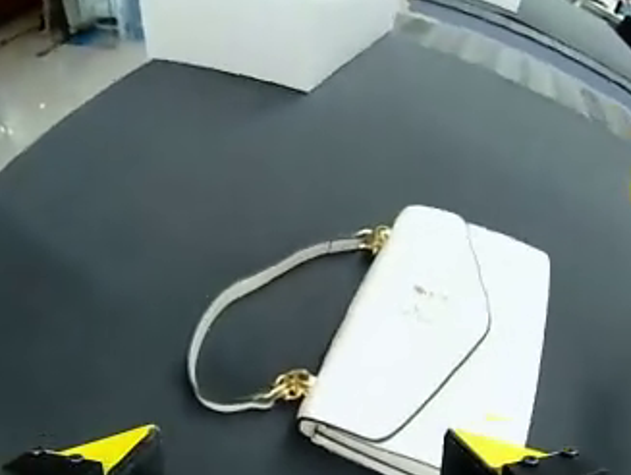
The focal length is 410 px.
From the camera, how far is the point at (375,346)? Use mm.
It's 246 millimetres away.
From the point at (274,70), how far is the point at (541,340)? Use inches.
Around 18.9 inches.
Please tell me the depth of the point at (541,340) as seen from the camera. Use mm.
Looks like 252 millimetres.
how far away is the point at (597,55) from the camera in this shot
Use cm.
Looks like 112.3 centimetres.
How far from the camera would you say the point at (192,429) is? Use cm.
Close to 25.0 centimetres.
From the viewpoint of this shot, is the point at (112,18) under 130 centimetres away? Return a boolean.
false
